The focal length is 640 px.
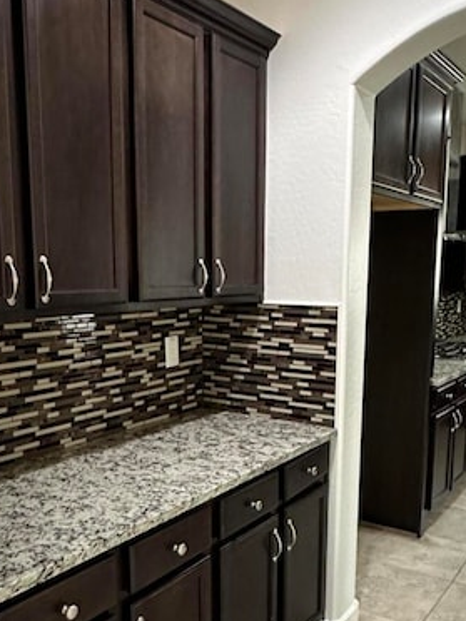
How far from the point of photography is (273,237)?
260 centimetres

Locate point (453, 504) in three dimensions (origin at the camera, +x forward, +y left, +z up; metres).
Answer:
(4.14, -1.48, -1.31)

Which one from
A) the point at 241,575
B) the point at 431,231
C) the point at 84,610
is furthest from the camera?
the point at 431,231

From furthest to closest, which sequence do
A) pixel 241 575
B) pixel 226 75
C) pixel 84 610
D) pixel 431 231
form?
pixel 431 231 → pixel 226 75 → pixel 241 575 → pixel 84 610

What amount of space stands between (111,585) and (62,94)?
1.29 m

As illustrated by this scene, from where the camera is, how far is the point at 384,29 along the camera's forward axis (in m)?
2.33

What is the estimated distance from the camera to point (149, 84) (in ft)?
6.81

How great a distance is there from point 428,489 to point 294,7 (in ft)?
8.70

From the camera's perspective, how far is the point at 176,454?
7.01ft

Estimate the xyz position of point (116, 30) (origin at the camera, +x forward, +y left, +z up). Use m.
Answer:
(1.95, 0.33, 0.79)

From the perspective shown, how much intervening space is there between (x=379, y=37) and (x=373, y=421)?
215 cm

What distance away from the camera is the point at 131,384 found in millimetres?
2479

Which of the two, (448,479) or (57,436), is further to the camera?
(448,479)

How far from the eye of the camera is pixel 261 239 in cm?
260

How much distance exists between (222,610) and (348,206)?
1.49 m

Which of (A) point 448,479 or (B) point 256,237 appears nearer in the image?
(B) point 256,237

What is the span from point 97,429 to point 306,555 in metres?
0.93

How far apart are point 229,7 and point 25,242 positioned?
1184 millimetres

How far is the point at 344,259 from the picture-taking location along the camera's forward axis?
2.44 m

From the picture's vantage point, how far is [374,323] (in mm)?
3680

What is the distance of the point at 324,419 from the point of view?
2505 mm

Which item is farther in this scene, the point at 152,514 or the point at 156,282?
the point at 156,282

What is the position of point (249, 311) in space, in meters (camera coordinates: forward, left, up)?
(2.69, -0.07, -0.02)
